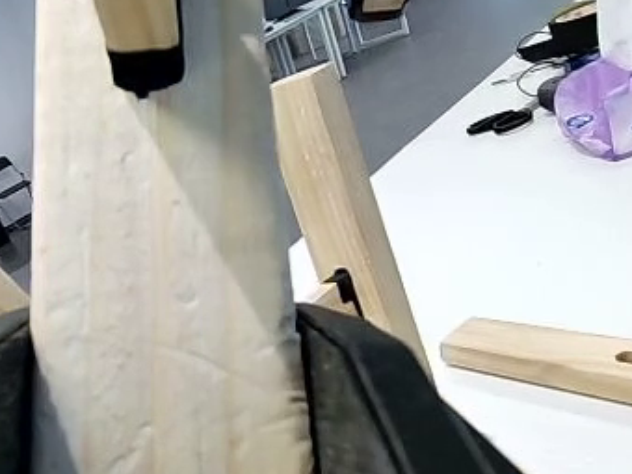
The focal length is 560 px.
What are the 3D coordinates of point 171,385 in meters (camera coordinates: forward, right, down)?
(0.076, -0.020, 0.021)

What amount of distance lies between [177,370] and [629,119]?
0.714m

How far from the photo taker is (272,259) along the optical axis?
8.6 centimetres

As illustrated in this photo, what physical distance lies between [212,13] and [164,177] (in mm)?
31

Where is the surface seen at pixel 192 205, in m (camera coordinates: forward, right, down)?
(0.087, -0.019, -0.005)

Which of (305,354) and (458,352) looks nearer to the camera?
(305,354)

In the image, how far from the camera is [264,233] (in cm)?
8.8

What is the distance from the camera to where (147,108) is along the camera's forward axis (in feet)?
0.302

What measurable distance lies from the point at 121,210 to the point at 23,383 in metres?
0.030

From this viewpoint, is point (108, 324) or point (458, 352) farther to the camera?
point (458, 352)

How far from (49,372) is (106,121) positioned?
42 millimetres

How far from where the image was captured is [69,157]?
87mm

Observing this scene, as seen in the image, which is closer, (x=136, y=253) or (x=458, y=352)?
(x=136, y=253)

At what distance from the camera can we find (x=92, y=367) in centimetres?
7.5

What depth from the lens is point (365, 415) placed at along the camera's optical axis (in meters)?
0.064

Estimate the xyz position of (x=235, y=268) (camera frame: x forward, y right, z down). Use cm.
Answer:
(8.5, -1.2, 0.5)

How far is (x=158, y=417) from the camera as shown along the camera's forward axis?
0.244ft

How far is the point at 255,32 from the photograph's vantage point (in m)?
0.101

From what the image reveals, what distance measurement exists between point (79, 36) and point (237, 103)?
0.098 feet

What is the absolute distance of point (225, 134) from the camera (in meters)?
0.093

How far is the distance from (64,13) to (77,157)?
2.7 cm
